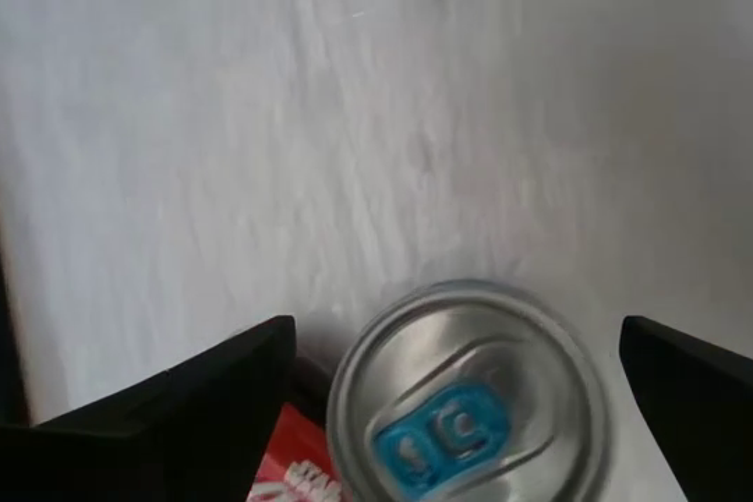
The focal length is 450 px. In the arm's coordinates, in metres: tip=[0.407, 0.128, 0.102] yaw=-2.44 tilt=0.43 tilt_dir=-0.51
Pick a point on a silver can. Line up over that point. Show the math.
Silver can: pixel (469, 412)
Where the gripper would land: (454, 334)
Error right in the image: about 0.004 m
Error up in the image: about -0.011 m
Image right, in the arm's axes = (cos(yaw), sin(yaw)) = (cos(-2.44), sin(-2.44)) = (-0.764, -0.645)
Image up, in the arm's axes = (-sin(yaw), cos(yaw)) = (0.645, -0.764)
Move = error right * image right + error up * image up = 0.004 * (-0.764, -0.645) + (-0.011) * (0.645, -0.764) = (-0.010, 0.006) m
New position = tip + move = (0.407, 0.128) + (-0.010, 0.006) = (0.397, 0.134) m
Distance to move = sqrt((-0.010)^2 + 0.006^2) = 0.012 m
Lined up to begin with (within 0.02 m)? 0.012 < 0.02, so yes
